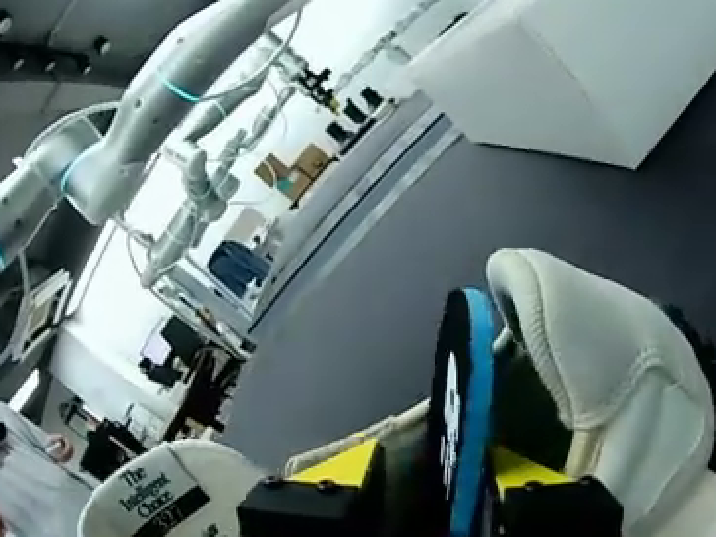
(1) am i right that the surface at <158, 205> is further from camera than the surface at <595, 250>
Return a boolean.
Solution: true
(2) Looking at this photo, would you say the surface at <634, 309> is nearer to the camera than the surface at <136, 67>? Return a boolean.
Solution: true
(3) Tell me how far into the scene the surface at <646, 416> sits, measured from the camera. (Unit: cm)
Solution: 8.0
